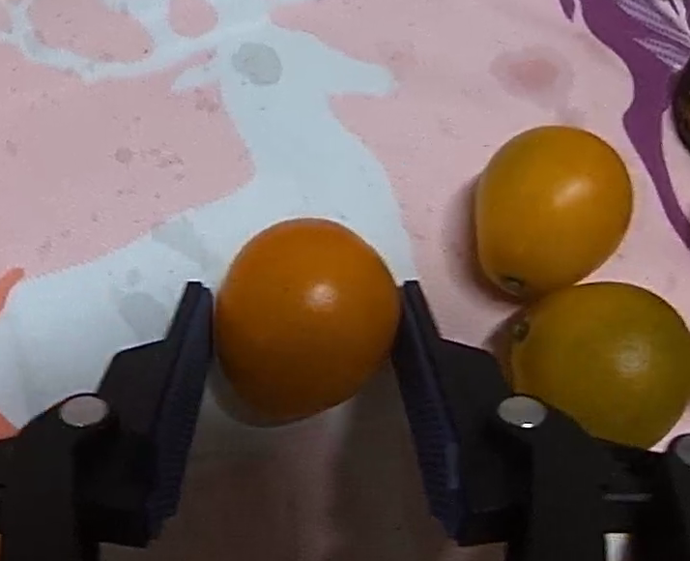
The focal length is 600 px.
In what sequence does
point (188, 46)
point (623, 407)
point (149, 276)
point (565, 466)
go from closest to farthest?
point (565, 466)
point (623, 407)
point (149, 276)
point (188, 46)

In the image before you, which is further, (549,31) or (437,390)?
(549,31)

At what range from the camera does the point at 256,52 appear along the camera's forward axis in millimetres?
155

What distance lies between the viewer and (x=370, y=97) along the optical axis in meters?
0.154

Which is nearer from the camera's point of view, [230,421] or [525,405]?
[525,405]

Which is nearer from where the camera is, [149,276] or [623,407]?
[623,407]

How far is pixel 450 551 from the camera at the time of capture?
11.7 centimetres

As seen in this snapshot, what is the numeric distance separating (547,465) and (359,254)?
0.052 meters

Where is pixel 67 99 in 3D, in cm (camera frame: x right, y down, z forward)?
(-7.5, -4.6, 14.2)

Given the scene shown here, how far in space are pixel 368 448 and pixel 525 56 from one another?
12.2 centimetres

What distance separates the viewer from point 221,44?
6.07 inches

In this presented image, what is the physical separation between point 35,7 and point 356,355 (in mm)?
142

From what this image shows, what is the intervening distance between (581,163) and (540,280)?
1.03 inches

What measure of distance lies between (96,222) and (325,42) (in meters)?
0.081

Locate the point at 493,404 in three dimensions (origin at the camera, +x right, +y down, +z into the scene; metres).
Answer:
(0.023, 0.020, 0.090)

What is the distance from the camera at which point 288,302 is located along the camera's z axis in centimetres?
10.3

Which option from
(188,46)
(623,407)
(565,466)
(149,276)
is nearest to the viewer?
(565,466)

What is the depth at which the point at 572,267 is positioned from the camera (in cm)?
12.1

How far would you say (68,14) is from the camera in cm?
15.1

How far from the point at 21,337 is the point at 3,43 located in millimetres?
91

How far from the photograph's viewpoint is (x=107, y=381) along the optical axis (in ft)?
0.297

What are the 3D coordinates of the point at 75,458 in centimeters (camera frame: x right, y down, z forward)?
(-3.5, 2.6, 7.3)

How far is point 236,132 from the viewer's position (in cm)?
14.5
